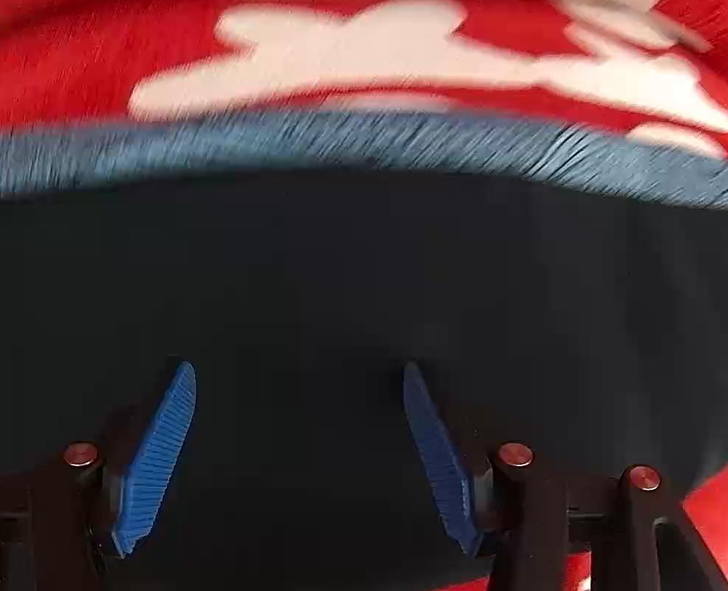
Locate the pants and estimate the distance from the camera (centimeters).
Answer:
(279,290), 15.3 centimeters

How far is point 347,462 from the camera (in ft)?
0.49

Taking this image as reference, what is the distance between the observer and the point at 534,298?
6.76 inches

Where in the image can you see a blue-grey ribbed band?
(295, 142)

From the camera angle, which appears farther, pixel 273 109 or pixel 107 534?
pixel 273 109

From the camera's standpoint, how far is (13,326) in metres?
0.13

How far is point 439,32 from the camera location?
7.02 inches

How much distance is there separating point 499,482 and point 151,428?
0.07 metres

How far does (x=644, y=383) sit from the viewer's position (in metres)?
0.18

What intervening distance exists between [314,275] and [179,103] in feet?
0.28

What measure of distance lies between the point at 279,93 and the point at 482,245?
0.322 ft

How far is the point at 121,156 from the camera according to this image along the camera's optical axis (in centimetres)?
14.6

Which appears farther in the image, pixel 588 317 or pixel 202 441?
pixel 588 317

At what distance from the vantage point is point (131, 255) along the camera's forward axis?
14.4 cm

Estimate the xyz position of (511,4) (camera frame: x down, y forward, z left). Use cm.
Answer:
(-12.0, 15.9, -6.8)

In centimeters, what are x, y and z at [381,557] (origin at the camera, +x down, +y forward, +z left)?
(9.6, 14.7, -1.0)

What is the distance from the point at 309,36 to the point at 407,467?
0.17 meters

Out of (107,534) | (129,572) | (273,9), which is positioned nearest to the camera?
(107,534)

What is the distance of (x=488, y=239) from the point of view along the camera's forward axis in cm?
17.1
